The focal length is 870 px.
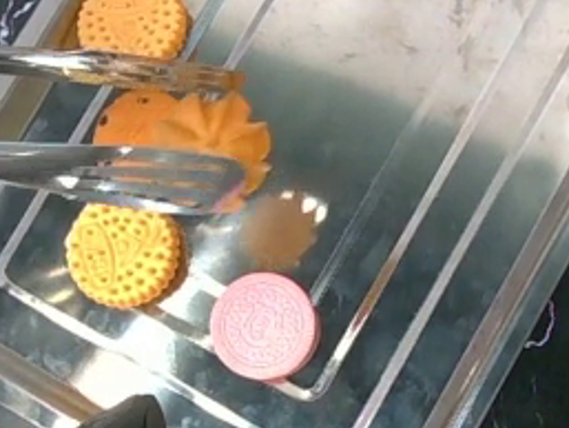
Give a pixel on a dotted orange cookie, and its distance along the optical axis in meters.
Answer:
[133, 16], 0.403 meters

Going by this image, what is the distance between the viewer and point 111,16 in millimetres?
406

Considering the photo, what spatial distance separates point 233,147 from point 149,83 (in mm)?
46

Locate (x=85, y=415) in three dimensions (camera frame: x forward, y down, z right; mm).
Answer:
(373, 85, -83)

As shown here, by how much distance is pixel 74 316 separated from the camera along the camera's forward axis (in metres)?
0.390

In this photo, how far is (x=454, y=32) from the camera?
1.273ft

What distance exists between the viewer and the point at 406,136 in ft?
1.250

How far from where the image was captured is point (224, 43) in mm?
406

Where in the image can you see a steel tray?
[530,116]

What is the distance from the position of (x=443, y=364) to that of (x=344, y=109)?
0.120 metres

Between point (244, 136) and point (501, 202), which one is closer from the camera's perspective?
point (501, 202)

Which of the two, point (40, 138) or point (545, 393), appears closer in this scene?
point (545, 393)

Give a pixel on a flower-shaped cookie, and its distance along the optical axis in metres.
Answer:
(189, 134), 0.392 metres

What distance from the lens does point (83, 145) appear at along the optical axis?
1.219 feet

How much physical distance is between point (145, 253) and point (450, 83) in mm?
151

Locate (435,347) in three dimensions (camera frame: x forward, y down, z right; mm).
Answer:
(358, 56, 63)

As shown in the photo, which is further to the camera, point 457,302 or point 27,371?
point 27,371

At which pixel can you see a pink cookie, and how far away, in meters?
(266, 327), 0.365 meters

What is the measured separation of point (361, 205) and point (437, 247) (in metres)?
0.037

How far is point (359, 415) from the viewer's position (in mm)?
357

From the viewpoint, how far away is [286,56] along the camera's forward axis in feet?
1.310
